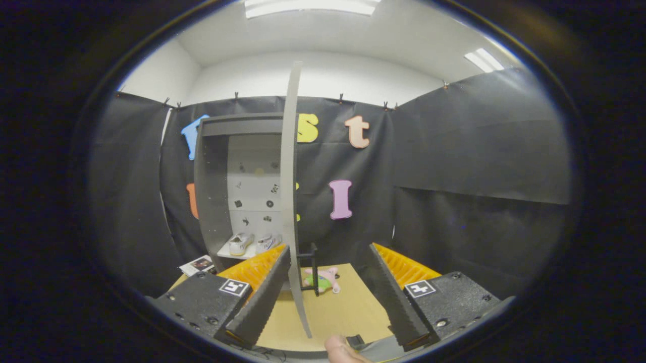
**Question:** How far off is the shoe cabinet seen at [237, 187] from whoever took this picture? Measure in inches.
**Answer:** 31.0 inches

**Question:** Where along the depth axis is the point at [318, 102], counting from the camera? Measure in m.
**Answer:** 1.084 meters

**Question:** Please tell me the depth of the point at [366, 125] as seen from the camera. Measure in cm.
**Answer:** 116.7 centimeters

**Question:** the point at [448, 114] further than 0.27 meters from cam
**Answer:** yes

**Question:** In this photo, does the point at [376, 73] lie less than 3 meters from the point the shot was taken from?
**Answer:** yes

